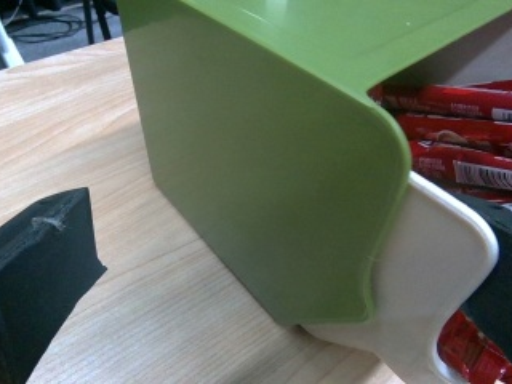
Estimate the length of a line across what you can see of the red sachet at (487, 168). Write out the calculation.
Real span: about 1.3 cm
Edge pixels: (484, 186), (491, 155)
Span in pixels = sqrt((491 - 484)^2 + (186 - 155)^2) = 32 px
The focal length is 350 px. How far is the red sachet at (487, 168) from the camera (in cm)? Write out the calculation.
Distance from the camera = focal length * real span / span in pixels = 350 * 1.3 / 32 = 14.2 cm
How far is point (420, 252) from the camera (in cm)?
7.8
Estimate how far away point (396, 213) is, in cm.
8.2
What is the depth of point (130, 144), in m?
0.254
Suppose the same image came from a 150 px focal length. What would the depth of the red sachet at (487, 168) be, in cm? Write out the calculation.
Distance from the camera = focal length * real span / span in pixels = 150 * 1.3 / 32 = 6.1 cm
